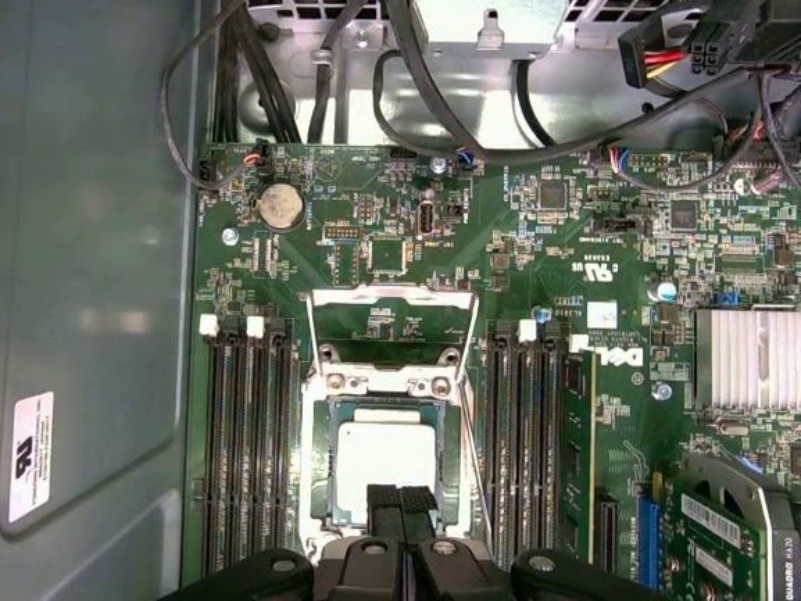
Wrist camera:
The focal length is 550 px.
Along whichever side is longest, how long is the white label near (34, 454)? Tell me briefly. -> around 0.031 m
Is the circuit board near (371, 247) or the white label near (34, 454) the nearer one? Answer in a sentence. -> That's the white label.
How far back from the lens is the cpu cover near (393, 292)? Tell me briefly. -> Close to 0.246 m.
